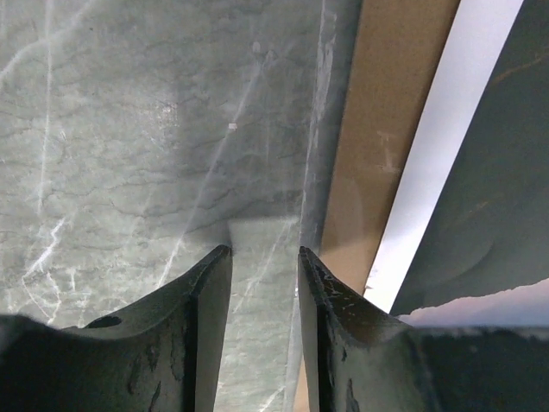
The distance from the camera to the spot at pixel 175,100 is 11.1cm.
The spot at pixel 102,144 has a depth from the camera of 11.9cm.
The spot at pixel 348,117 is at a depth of 11.6cm.
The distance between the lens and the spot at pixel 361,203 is 13.7cm.
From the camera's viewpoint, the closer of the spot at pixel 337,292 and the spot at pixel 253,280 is the spot at pixel 337,292.
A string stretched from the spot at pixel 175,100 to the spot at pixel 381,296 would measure 12.4cm.
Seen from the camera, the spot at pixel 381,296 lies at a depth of 17.2cm.
